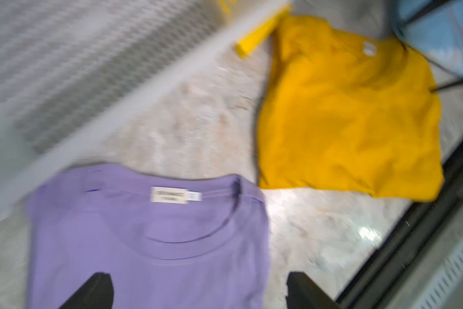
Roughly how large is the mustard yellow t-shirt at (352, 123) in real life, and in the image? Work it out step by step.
Actual span ≈ 21.5 cm
Endpoints: (347, 190), (359, 35)
Span in the image = √((359 - 347)² + (190 - 35)²) = 155 px
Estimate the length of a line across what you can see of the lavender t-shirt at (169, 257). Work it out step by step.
Actual span ≈ 28.1 cm
Endpoints: (31, 255), (268, 260)
Span in the image = √((268 - 31)² + (260 - 255)²) = 237 px
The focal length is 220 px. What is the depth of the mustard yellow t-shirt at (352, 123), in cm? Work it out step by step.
Distance = focal length × actual span / span in the image = 220 × 21.5 / 155 = 30.5 cm
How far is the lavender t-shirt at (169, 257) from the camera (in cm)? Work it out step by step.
Distance = focal length × actual span / span in the image = 220 × 28.1 / 237 = 26.1 cm
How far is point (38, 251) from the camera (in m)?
0.240
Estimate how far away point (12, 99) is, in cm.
24.0
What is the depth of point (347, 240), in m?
0.312
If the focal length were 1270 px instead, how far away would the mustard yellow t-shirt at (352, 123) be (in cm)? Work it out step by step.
Distance = focal length × actual span / span in the image = 1270 × 21.5 / 155 = 176.2 cm
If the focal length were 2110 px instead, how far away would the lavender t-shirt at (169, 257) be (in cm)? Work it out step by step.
Distance = focal length × actual span / span in the image = 2110 × 28.1 / 237 = 250.2 cm
